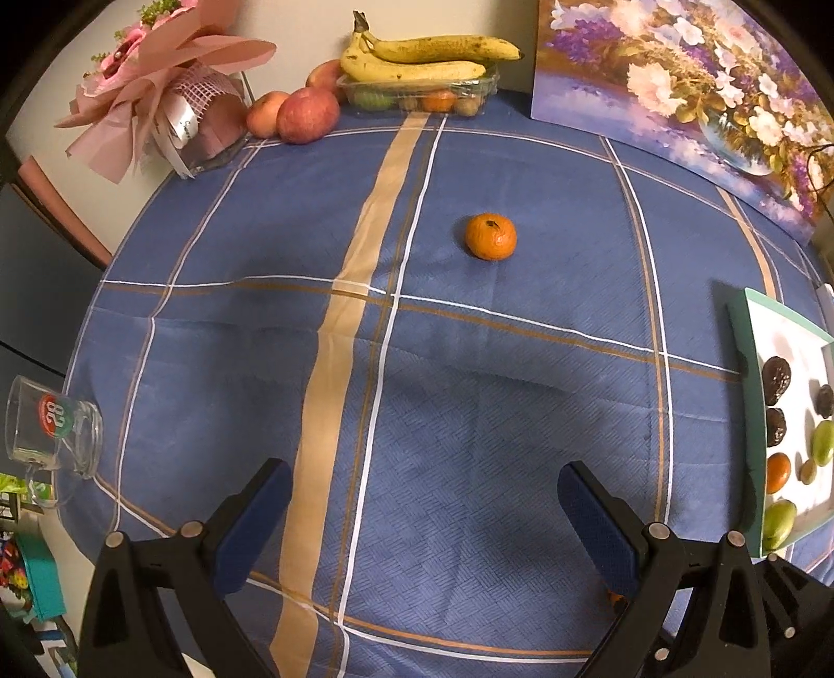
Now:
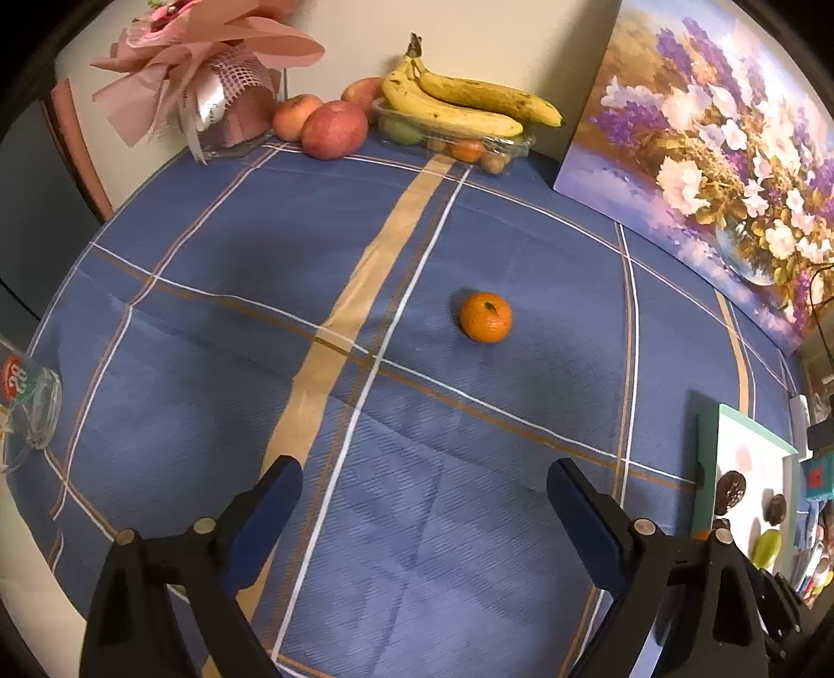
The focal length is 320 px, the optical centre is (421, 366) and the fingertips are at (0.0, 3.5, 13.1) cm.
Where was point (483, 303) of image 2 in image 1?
[484, 222]
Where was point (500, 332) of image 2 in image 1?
[507, 246]
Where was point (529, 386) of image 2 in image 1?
[548, 294]
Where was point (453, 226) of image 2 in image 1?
[441, 168]
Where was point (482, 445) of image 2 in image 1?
[514, 356]
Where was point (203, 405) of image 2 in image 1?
[236, 382]
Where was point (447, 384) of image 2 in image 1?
[467, 304]
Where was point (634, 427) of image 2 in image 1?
[664, 321]
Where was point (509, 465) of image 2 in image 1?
[544, 372]
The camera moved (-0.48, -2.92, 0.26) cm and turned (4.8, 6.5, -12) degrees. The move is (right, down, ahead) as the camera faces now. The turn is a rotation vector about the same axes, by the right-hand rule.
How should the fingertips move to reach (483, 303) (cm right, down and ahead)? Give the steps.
Same point in image 1: (484, 222)
Lens distortion: too large to triangulate
Estimated depth ≈ 20.7 cm
Right of the camera ≈ 4.1 cm
Down from the camera ≈ -4.2 cm
Offset = (right, down, depth) - fingertips = (4.1, -4.2, 20.7) - (0.0, 3.5, 13.1) = (4.1, -7.7, 7.6) cm
Is that point where the fingertips would close? no
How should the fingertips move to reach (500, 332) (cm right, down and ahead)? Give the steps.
Same point in image 1: (507, 246)
Lens distortion: too large to triangulate
Estimated depth ≈ 20.8 cm
Right of the camera ≈ 5.3 cm
Down from the camera ≈ -2.3 cm
Offset = (right, down, depth) - fingertips = (5.3, -2.3, 20.8) - (0.0, 3.5, 13.1) = (5.3, -5.8, 7.7) cm
Is that point where the fingertips would close? no
